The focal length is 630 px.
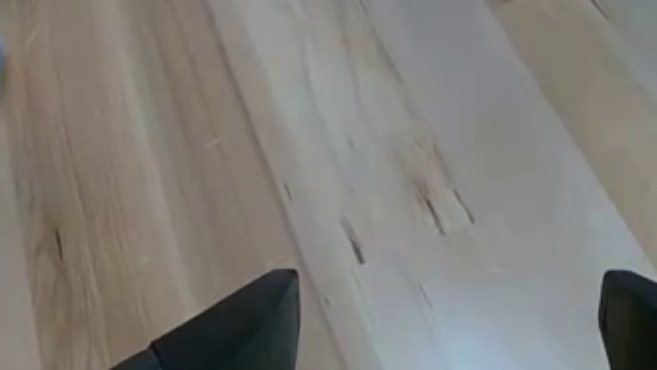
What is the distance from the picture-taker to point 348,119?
0.22 m

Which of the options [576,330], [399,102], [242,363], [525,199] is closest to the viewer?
[242,363]

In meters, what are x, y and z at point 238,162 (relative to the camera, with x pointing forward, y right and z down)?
(0.210, -0.029, -0.007)

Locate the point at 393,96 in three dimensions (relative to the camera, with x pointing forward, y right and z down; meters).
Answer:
(0.219, 0.023, -0.031)

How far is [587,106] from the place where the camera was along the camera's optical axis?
212 mm

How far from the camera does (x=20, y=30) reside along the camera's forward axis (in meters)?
0.24

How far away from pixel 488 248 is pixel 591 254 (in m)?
0.03

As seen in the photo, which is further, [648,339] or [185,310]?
[185,310]

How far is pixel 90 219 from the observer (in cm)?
20.4

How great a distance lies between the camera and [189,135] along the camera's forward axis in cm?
21.7

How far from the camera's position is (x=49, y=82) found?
231 millimetres

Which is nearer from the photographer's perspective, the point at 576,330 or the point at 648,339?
the point at 648,339

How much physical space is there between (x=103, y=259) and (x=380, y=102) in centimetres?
10.2

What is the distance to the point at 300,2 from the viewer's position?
0.24m

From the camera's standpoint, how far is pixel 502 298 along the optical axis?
182mm

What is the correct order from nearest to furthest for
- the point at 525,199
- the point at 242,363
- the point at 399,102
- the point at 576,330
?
the point at 242,363, the point at 576,330, the point at 525,199, the point at 399,102

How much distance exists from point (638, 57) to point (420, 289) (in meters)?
0.12

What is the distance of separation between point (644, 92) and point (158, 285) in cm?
17.4

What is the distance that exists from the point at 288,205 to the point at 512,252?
7.1 cm

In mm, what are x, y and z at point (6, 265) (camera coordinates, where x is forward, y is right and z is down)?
(198, -96, 24)

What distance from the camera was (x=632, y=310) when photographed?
0.290 ft

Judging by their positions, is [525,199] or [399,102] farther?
[399,102]

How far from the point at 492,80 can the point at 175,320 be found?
0.431 ft
